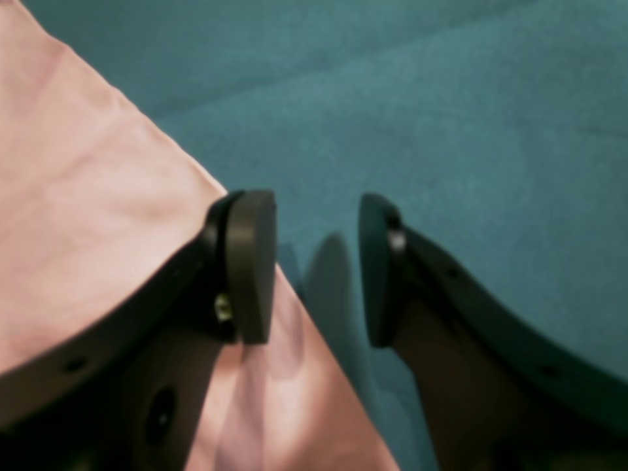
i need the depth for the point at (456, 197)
12.9 cm.

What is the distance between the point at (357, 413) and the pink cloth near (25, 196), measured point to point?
16.2 cm.

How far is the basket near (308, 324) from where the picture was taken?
The camera can't see the basket from here.

